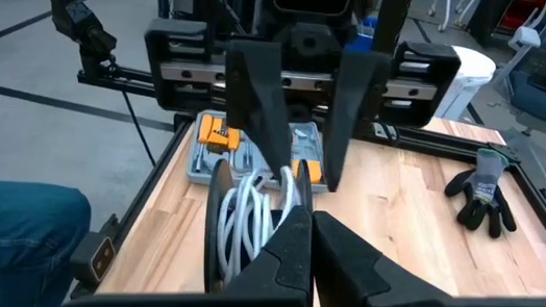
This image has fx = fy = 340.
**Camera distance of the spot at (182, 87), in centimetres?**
22.2 centimetres

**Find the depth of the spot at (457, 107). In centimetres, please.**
179.0 centimetres

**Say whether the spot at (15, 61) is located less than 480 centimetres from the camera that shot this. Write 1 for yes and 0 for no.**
1

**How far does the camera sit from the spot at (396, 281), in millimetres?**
61 millimetres

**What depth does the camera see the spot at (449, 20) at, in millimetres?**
4222 millimetres

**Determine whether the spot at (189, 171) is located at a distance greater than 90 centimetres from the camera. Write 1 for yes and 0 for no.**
0

